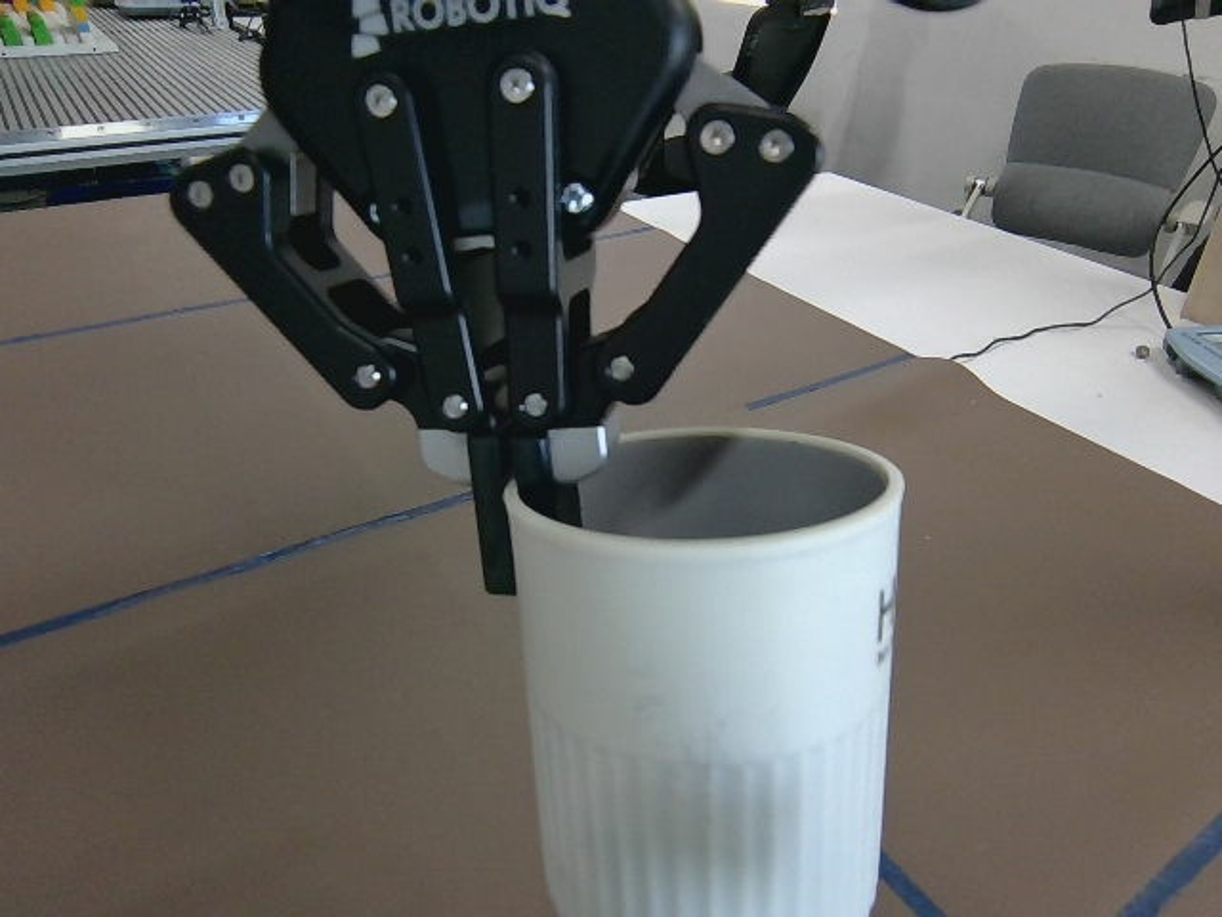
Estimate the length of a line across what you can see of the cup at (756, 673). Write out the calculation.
Physical size ≈ 7.5 cm
Endpoints: (526, 673), (890, 673)
Size in the image = 890 - 526 = 364 px
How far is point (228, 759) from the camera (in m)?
0.402
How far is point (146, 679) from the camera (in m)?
0.441
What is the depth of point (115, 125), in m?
1.473
